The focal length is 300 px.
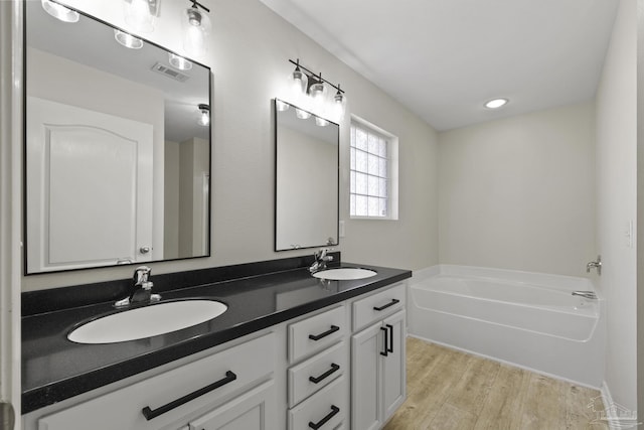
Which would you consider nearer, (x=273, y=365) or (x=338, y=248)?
(x=273, y=365)

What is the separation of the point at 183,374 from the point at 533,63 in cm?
290

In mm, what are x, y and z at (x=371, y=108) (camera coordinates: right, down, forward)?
(433, -928, 2617)

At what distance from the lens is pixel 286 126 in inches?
72.1

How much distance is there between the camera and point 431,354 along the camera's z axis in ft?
8.79

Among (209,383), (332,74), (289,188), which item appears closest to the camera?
(209,383)

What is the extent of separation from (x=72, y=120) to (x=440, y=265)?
382 centimetres

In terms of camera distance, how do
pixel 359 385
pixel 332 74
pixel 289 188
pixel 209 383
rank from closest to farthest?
pixel 209 383, pixel 359 385, pixel 289 188, pixel 332 74

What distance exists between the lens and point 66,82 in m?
1.05

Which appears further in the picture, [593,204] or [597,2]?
[593,204]

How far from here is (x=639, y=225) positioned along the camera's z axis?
1.12 m

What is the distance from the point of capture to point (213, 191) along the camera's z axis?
146 centimetres

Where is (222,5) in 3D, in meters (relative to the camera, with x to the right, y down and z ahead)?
(-0.50, -1.05, 1.51)

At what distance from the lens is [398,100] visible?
2982 mm

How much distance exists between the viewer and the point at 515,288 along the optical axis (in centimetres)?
324

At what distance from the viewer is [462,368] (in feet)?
7.99

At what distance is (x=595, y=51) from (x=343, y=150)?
1.86 m

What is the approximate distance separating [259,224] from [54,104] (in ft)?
3.15

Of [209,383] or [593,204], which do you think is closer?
[209,383]

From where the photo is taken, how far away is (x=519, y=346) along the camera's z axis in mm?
2457

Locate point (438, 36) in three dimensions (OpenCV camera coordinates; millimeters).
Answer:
(763, -1169, 1974)

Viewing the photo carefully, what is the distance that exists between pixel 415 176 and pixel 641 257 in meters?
2.27

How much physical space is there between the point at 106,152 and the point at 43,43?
0.38 m
